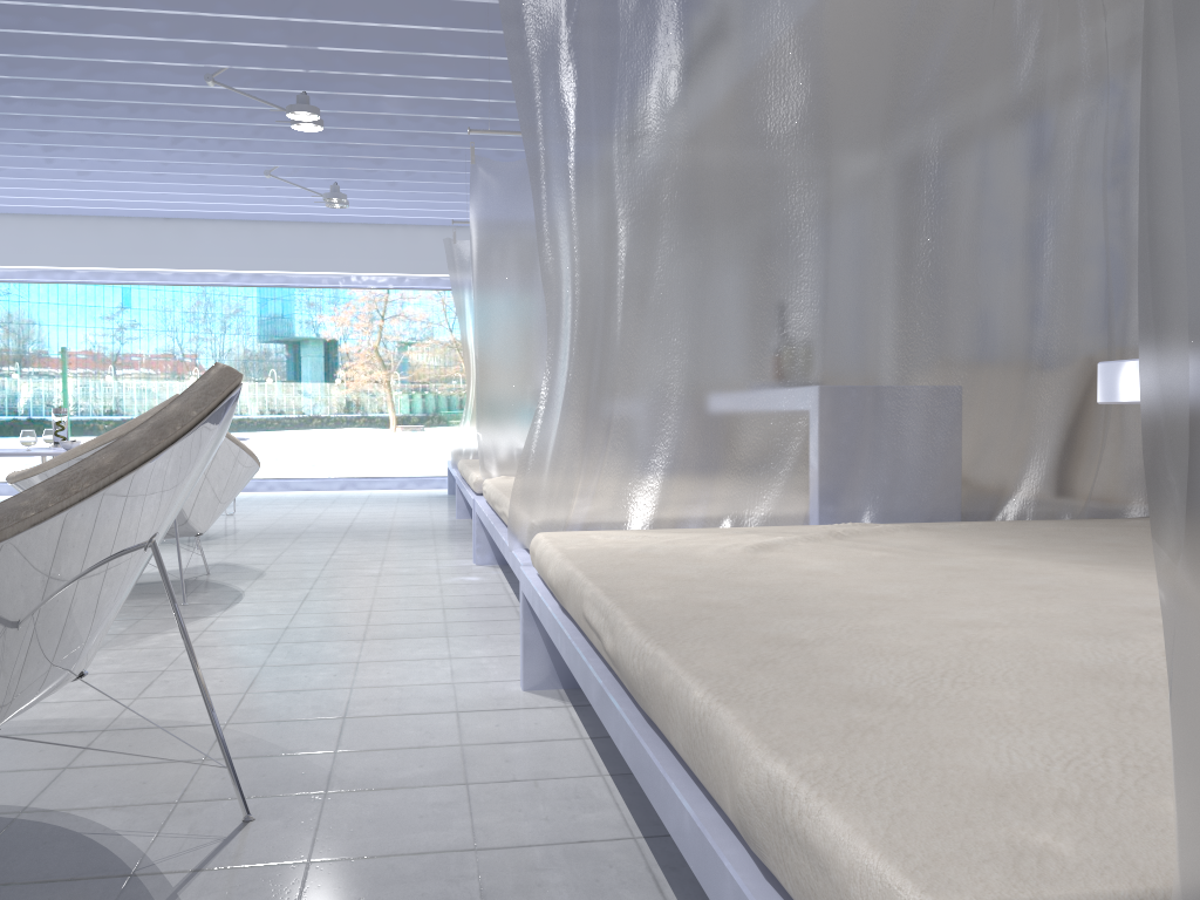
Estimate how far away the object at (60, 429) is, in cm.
467.2
